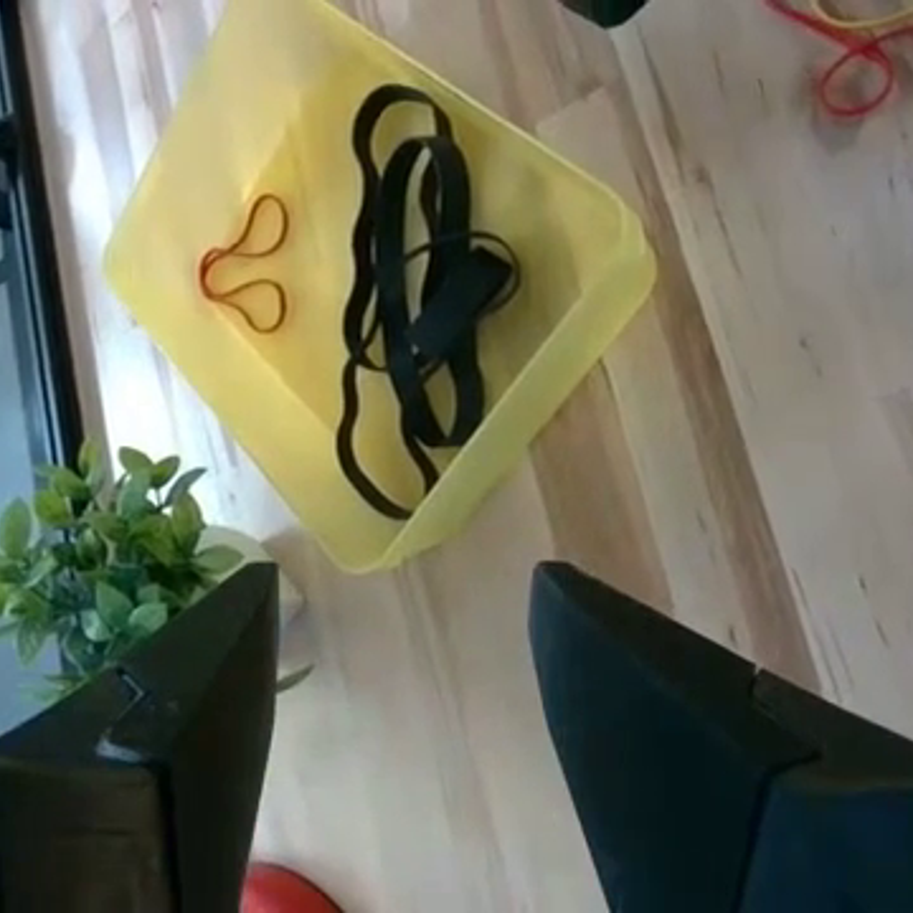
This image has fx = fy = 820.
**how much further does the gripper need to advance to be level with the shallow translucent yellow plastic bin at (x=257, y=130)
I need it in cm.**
40.1 centimeters

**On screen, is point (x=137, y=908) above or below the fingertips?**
below

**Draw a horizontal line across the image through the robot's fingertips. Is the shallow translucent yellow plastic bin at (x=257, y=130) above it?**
yes

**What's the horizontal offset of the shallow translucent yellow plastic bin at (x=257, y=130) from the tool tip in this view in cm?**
6.1 centimeters to the left

